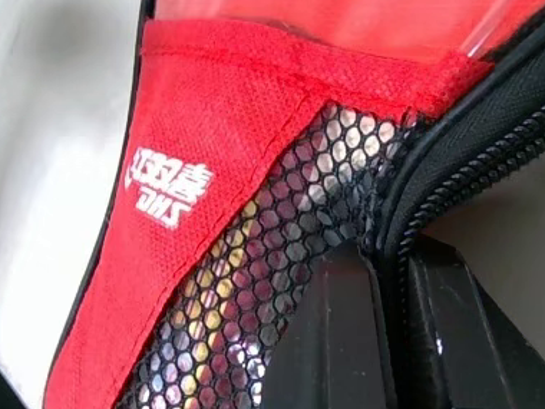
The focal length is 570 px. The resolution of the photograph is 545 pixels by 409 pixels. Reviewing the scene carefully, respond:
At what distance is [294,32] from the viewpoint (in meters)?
0.12

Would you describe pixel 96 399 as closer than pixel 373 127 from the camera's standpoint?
No

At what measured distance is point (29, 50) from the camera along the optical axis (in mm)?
313

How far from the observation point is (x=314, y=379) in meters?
0.06

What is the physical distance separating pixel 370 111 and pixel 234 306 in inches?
1.72

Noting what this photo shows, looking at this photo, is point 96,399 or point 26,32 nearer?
point 96,399

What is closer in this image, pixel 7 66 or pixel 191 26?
pixel 191 26

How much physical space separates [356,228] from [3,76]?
0.30 m

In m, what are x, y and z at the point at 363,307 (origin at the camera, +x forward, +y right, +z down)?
(0.070, 0.012, 0.013)

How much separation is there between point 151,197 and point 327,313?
0.221 ft

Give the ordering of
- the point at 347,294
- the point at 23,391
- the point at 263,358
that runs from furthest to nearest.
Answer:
the point at 23,391 > the point at 263,358 > the point at 347,294

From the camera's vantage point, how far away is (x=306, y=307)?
76mm

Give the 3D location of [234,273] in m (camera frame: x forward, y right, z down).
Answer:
(0.108, -0.007, 0.013)

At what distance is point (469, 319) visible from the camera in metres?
0.07

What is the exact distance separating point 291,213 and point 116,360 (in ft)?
0.18

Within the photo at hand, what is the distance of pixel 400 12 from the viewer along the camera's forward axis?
10.2 centimetres

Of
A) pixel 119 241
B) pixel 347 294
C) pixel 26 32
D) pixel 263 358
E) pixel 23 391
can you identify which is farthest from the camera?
pixel 26 32

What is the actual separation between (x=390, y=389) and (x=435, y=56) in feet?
0.18

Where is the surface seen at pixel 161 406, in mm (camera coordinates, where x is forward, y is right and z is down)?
(113, -21, 40)

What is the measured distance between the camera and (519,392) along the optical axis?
61 mm

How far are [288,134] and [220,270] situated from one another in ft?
0.10

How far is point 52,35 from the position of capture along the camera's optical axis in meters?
0.30

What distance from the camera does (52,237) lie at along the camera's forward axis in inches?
9.71
